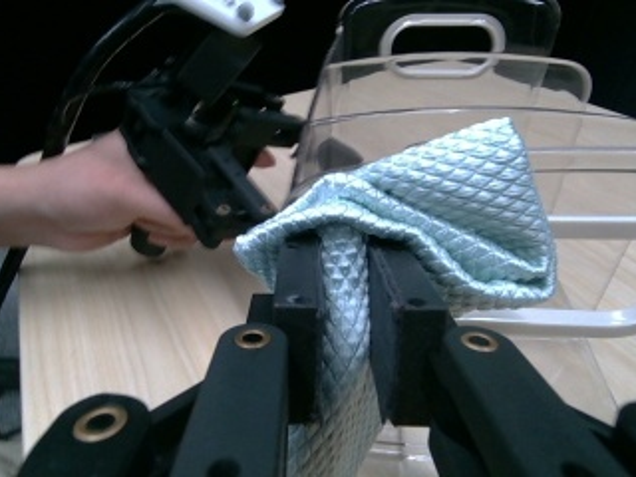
Pixel <237, 390> to the cloth @ <456, 199>, how far (centimetres)? Reply in plain English. Somewhere around 6.3 cm.
What's the distance to pixel <8, 450> from the camera position (centimetres)? Reply in plain English. I'd say 26.6 cm.
camera distance: pixel <523, 193> less than pixel <165, 354>? Yes or no? yes
Which is closer to where the photo was taken from, the cloth @ <456, 199> or pixel <181, 346>? Reply in plain English. I'd say the cloth @ <456, 199>.
What's nearer the camera in this picture, pixel <237, 390> or pixel <122, 167>? Reply in plain English. Pixel <237, 390>, it seems.
Looking at this photo, what's the depth of pixel <50, 376> (centimetres)? Reply in plain English. Roughly 22.7 cm from the viewpoint.
Could you tell me how far apart pixel <122, 167> and pixel <8, 450> really are (centimetres)? Reply in plain English. About 20.6 cm apart.
